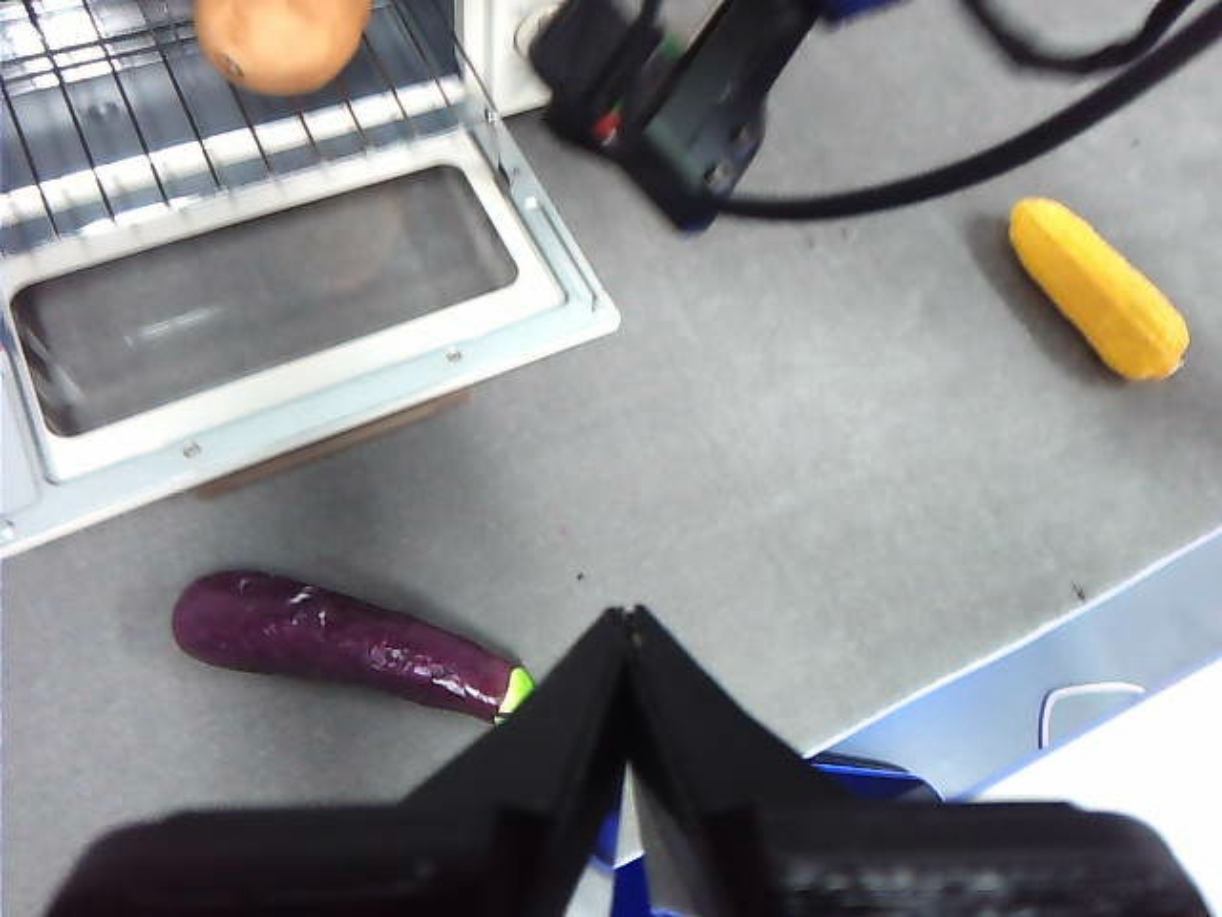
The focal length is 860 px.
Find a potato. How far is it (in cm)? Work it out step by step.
Pixel: (283, 39)
Edges: (201, 48), (358, 48)
Size in pixels = 358 − 201 = 157 px
Actual size ≈ 6.9 cm
Depth = focal length × actual size / size in pixels = 860 × 6.9 / 157 = 37.8 cm
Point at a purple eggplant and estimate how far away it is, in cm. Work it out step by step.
Pixel: (346, 640)
Edges: (346, 684), (363, 599)
Size in pixels = √((363 − 346)² + (684 − 599)²) = 87 px
Actual size ≈ 3.6 cm
Depth = focal length × actual size / size in pixels = 860 × 3.6 / 87 = 35.6 cm
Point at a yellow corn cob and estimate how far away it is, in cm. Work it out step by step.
Pixel: (1098, 291)
Edges: (1011, 206), (1175, 369)
Size in pixels = √((1175 − 1011)² + (369 − 206)²) = 231 px
Actual size ≈ 13.6 cm
Depth = focal length × actual size / size in pixels = 860 × 13.6 / 231 = 50.6 cm
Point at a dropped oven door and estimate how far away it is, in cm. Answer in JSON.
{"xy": [289, 287], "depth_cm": 47.0}
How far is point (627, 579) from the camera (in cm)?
43.7
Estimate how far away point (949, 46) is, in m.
0.62
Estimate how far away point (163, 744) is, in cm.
37.9
